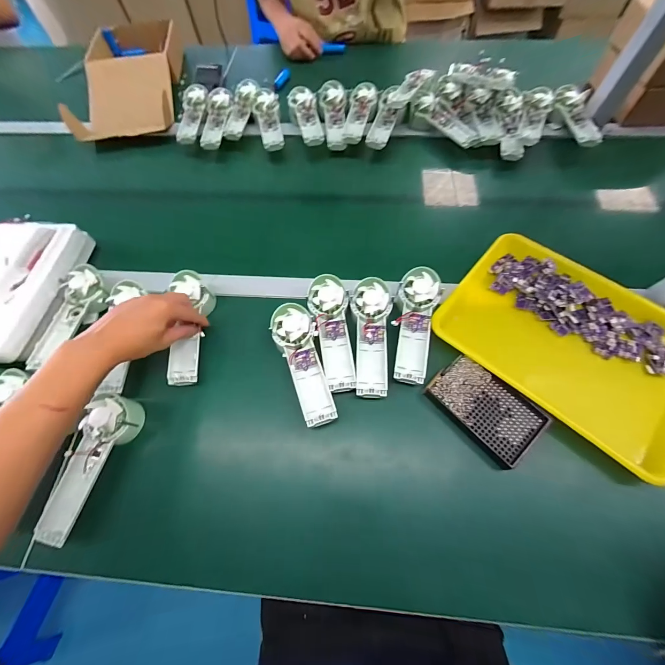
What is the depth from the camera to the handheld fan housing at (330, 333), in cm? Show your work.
Opposite edges: (324, 274), (336, 393)
Physical size across the view ≈ 18.0 cm
Size in pixels = √((336 - 324)² + (393 - 274)²) = 120 px
Focal length ≈ 300 px
Depth = focal length × physical size / size in pixels = 300 × 18.0 / 120 = 45.0 cm
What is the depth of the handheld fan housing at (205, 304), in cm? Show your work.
Opposite edges: (192, 270), (190, 385)
Physical size across the view ≈ 17.8 cm
Size in pixels = √((192 - 190)² + (385 - 270)²) = 115 px
Depth = focal length × physical size / size in pixels = 300 × 17.8 / 115 = 46.4 cm
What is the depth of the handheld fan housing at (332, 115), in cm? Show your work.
Opposite edges: (332, 80), (332, 150)
Physical size across the view ≈ 15.8 cm
Size in pixels = 150 - 80 = 70 px
Depth = focal length × physical size / size in pixels = 300 × 15.8 / 70 = 67.7 cm
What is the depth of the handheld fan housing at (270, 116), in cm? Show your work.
Opposite edges: (263, 88), (271, 151)
Physical size across the view ≈ 14.2 cm
Size in pixels = √((271 - 263)² + (151 - 88)²) = 64 px
Depth = focal length × physical size / size in pixels = 300 × 14.2 / 64 = 66.6 cm
